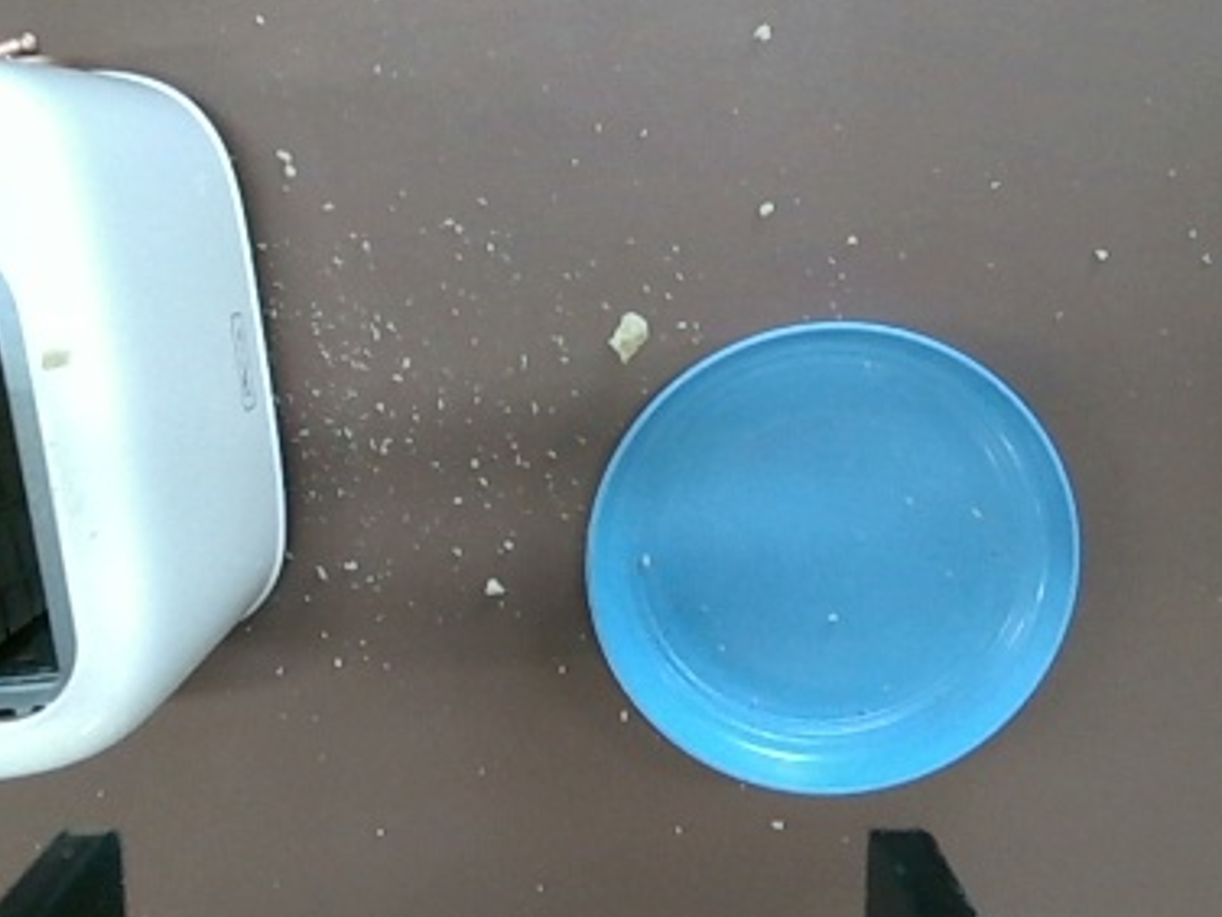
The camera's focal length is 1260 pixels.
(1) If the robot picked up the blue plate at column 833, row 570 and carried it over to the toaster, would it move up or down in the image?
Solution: up
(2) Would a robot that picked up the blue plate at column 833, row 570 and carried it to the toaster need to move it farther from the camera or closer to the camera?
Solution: closer
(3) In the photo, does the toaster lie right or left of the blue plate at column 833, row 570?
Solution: left
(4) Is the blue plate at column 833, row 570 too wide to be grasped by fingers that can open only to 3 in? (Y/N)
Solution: Y
